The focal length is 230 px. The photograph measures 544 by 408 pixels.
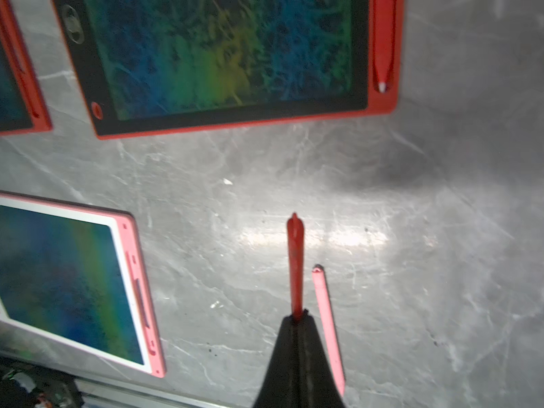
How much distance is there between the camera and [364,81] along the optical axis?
4.88 inches

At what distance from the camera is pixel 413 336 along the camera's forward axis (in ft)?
0.536

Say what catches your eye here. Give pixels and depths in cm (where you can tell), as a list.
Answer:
- pink stylus (327, 328): 18.2 cm
- docked stylus (383, 46): 11.7 cm
- red stylus (295, 265)

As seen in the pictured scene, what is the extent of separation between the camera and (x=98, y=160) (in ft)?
0.676

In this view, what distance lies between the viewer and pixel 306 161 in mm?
149

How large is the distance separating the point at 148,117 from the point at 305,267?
0.157 meters

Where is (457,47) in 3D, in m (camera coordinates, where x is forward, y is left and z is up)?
(0.108, -0.092, 0.072)

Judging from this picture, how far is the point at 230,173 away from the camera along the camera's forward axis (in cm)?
16.9

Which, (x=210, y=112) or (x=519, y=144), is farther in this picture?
(x=210, y=112)

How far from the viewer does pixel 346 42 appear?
0.121 m

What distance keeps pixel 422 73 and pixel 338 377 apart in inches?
8.63

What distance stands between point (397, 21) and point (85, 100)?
0.223 metres

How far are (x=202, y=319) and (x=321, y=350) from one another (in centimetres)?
18.7

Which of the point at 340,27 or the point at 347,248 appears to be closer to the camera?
the point at 340,27

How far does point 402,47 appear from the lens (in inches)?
4.53

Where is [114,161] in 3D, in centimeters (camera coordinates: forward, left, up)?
(20.1, 13.3, 3.3)

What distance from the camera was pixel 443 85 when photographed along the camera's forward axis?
0.374 feet

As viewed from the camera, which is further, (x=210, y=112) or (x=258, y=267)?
(x=258, y=267)
